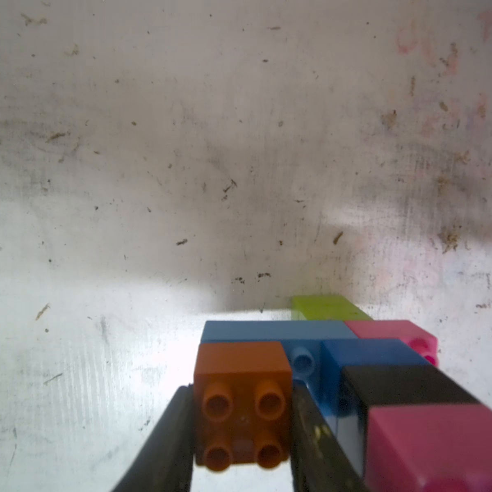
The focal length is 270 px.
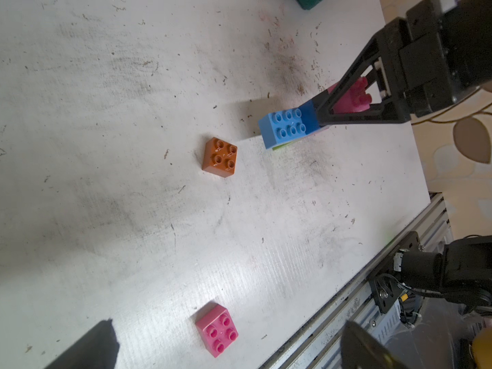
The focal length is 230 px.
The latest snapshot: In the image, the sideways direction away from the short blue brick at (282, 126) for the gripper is left.
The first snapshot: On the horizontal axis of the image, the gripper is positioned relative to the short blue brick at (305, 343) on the left.
